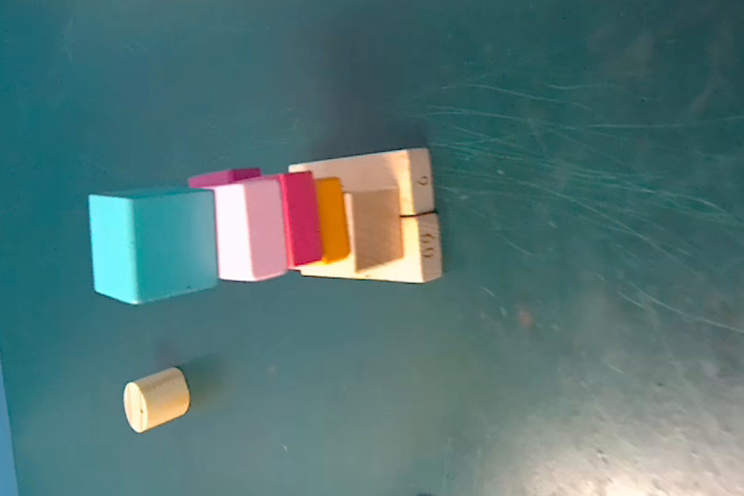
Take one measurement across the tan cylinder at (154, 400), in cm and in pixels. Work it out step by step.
Real size ≈ 4.1 cm
Opposite edges: (124, 411), (188, 389)
Size in the image = √((188 - 124)² + (411 - 389)²) = 68 px
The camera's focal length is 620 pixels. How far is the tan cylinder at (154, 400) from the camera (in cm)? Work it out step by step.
Depth = focal length × real size / size in the image = 620 × 4.1 / 68 = 37.4 cm
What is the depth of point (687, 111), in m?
0.19
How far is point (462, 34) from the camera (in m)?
0.24
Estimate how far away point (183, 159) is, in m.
0.38
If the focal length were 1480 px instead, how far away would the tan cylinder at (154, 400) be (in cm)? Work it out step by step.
Depth = focal length × real size / size in the image = 1480 × 4.1 / 68 = 89.2 cm
